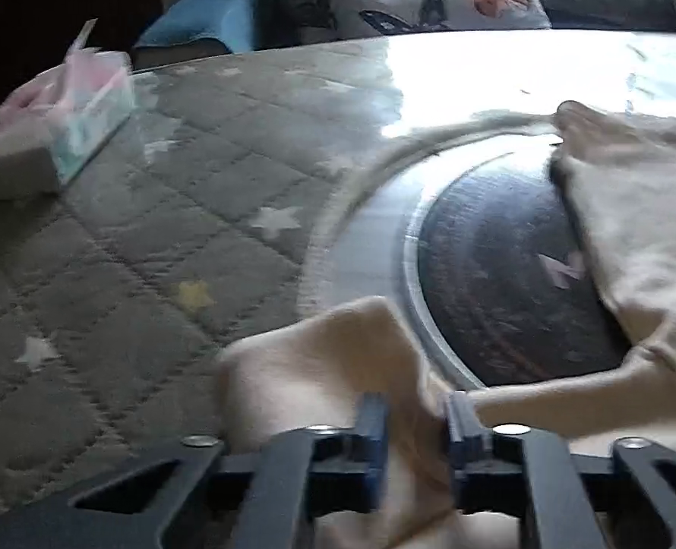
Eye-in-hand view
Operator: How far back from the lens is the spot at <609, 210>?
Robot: about 25.2 centimetres
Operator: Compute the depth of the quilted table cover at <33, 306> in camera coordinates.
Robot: about 24.8 centimetres
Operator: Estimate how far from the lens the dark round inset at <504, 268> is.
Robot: about 23.8 centimetres
